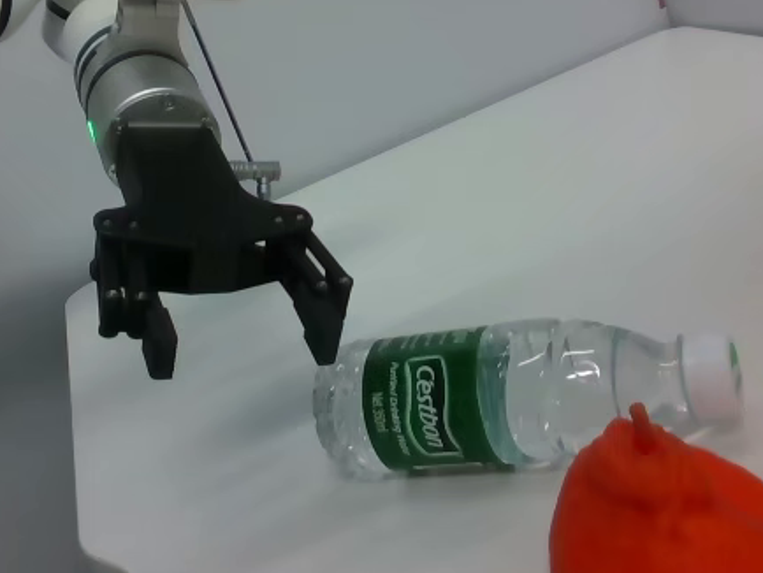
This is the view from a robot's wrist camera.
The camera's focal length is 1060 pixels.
Let's figure out how wide the bottle is. Tell me briefly.
The estimated width of the bottle is 6.2 centimetres.
What is the longest dimension of the bottle? Tell me briefly.
The estimate for the length of the bottle is 17.7 centimetres.
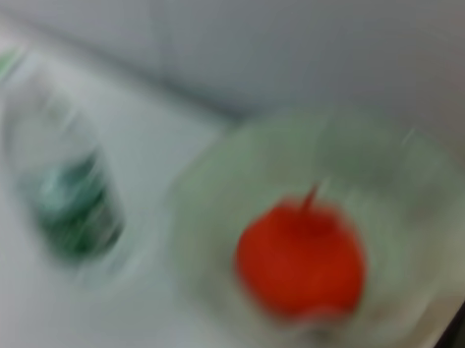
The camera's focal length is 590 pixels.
Let's figure out how wide the orange is. Tell me briefly.
The estimated width of the orange is 7.6 centimetres.
